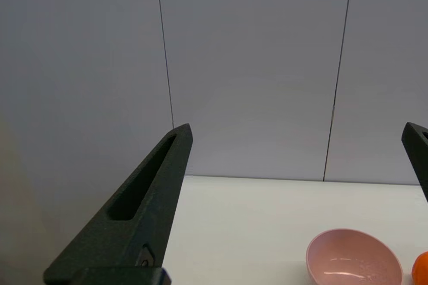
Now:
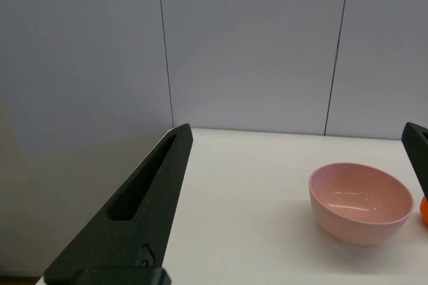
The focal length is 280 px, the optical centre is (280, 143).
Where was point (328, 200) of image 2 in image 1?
[324, 268]
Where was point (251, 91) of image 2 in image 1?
[252, 142]
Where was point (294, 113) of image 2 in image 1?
[294, 161]
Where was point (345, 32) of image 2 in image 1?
[341, 89]
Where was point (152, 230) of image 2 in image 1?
on the gripper
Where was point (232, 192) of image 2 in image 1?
[234, 254]
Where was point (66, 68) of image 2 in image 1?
[78, 124]
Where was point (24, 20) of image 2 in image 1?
[42, 85]
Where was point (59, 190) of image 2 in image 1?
[71, 230]
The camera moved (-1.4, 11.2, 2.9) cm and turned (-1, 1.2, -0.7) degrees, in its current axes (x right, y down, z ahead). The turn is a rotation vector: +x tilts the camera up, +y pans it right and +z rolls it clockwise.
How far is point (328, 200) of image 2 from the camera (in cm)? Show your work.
Same point in image 1: (324, 268)
Lens distortion: small
With the camera's turn undone = (324, 268) rotated by (1, -1.2, 0.7) degrees = (316, 262)
Shift in y = 262 − 200 = 62 px
Pixels from centre = 262 − 143 = 119 px
Depth = (focal length × move down − pixels from centre × move ahead) / shift = (280 × 11.2 − 119 × 2.9) / 62 = (3136 − 345.1) / 62 = 2790.9 / 62 = 45.0 cm
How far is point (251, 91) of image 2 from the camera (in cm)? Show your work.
Same point in image 1: (252, 142)
Lens distortion: small
With the camera's turn undone = (252, 142) rotated by (1, -1.2, 0.7) degrees = (246, 137)
Shift in y = 137 − 91 = 46 px
Pixels from centre = 137 − 143 = -6 px
Depth = (focal length × move down − pixels from centre × move ahead) / shift = (280 × 11.2 − (-6) × 2.9) / 46 = (3136 − (-17.4)) / 46 = 3153.4 / 46 = 68.6 cm
